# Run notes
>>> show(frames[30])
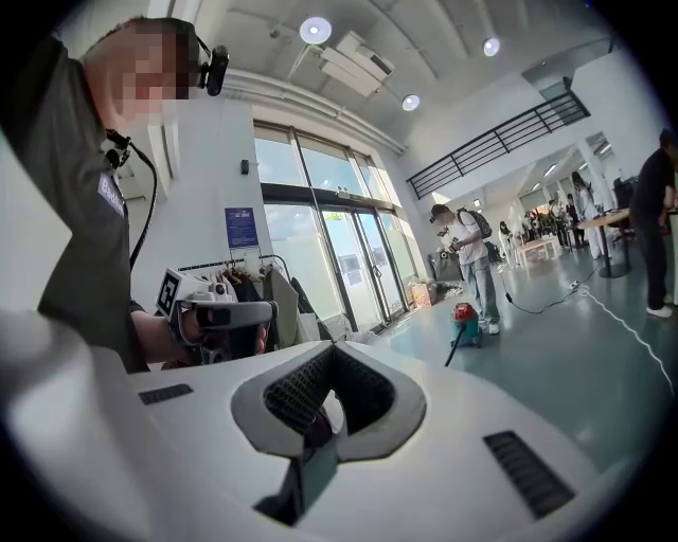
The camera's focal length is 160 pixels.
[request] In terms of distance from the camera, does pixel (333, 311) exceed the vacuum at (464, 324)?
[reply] yep
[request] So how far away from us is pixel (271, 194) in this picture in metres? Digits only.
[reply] 2.02
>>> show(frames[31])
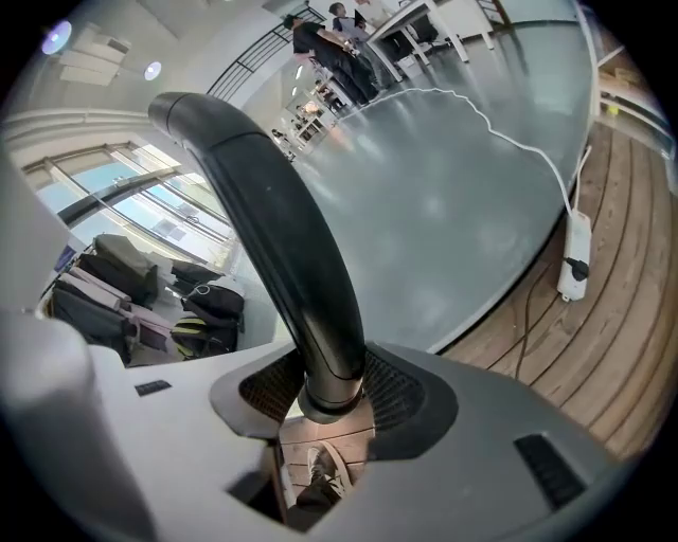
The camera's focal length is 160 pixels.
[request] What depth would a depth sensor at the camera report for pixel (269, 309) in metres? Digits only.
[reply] 0.77
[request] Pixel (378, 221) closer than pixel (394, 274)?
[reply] nope
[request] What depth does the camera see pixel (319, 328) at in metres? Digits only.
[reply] 0.07
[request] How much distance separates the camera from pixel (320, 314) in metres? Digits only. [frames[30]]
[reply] 2.16
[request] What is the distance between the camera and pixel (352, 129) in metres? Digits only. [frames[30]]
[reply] 3.32
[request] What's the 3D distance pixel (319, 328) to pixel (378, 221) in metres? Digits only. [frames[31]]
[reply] 0.50
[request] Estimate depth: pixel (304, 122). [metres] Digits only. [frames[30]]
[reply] 2.74
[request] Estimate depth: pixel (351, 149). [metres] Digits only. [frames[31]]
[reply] 1.08
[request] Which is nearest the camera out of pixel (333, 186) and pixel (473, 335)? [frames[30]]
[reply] pixel (473, 335)
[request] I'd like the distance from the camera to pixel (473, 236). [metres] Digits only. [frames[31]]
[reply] 0.29
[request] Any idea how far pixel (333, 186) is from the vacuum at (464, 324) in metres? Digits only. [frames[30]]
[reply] 3.11
